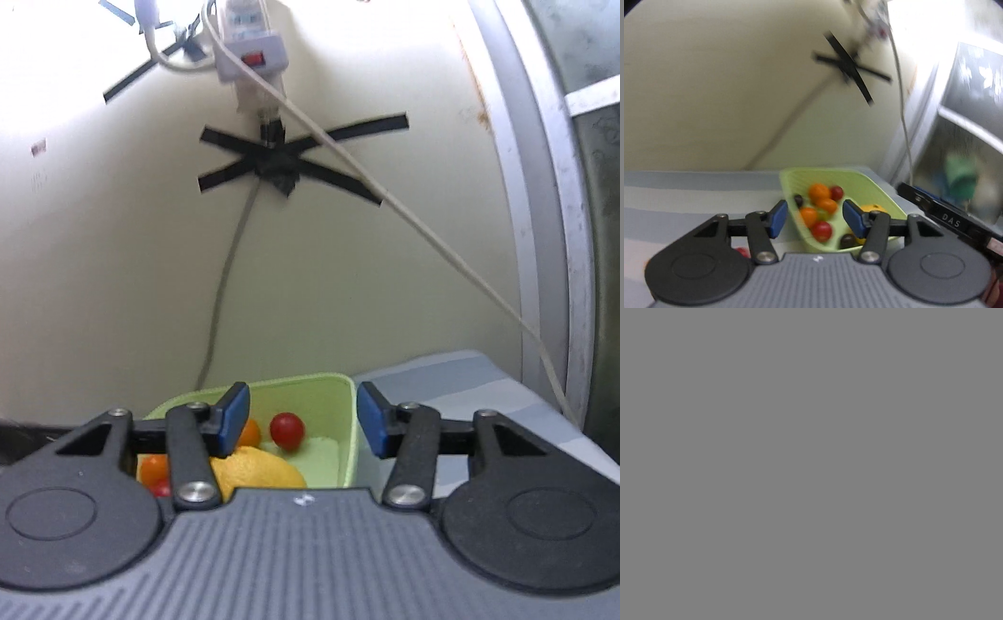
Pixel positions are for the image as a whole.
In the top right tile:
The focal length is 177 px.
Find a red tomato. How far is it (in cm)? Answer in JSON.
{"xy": [822, 231], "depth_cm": 22.0}
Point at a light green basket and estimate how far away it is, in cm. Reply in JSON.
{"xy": [873, 187], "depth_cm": 32.7}
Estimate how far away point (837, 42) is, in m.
0.298
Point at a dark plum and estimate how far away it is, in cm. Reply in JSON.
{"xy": [847, 240], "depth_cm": 21.4}
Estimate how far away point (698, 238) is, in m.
0.061
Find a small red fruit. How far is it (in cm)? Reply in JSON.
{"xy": [836, 192], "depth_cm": 31.4}
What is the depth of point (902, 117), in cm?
31.6
